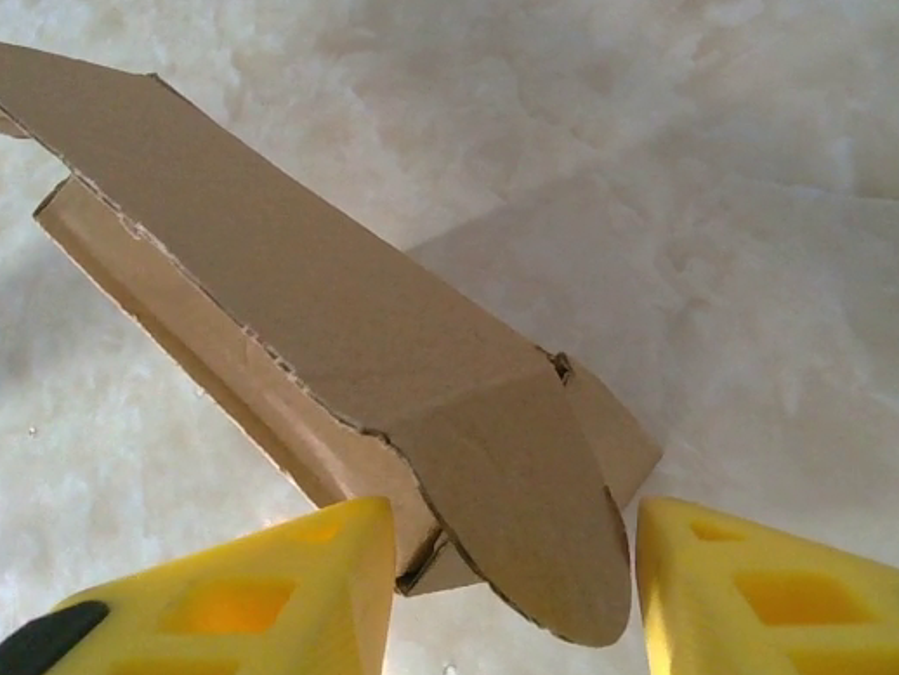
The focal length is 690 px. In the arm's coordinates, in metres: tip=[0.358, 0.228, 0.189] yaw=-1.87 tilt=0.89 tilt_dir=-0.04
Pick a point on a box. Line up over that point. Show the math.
Box: at (360, 370)
Spot straight below the gripper: (516, 532)
Gap right in the picture ≈ -0.019 m
Gap up in the picture ≈ 0.021 m
Picture right, in the arm's axes = (cos(yaw), sin(yaw)) = (cos(-1.87), sin(-1.87)) = (-0.295, -0.956)
Picture up, in the arm's axes = (-sin(yaw), cos(yaw)) = (0.956, -0.295)
Move = gap right × picture right + gap up × picture up = -0.019 × (-0.295, -0.956) + 0.021 × (0.956, -0.295) = (0.026, 0.012) m
New position = tip + move = (0.358, 0.228) + (0.026, 0.012) = (0.384, 0.240) m
Length of the move = √(0.026² + 0.012²) = 0.029 m
Already lined up (within 0.02 m)? 0.029 ≥ 0.02, so no
